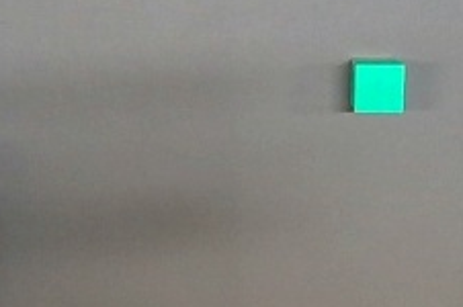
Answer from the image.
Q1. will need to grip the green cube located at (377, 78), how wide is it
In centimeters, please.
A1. Something like 3.8 centimeters.

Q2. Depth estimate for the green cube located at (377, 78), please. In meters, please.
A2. Roughly 0.570 meters from the viewpoint.

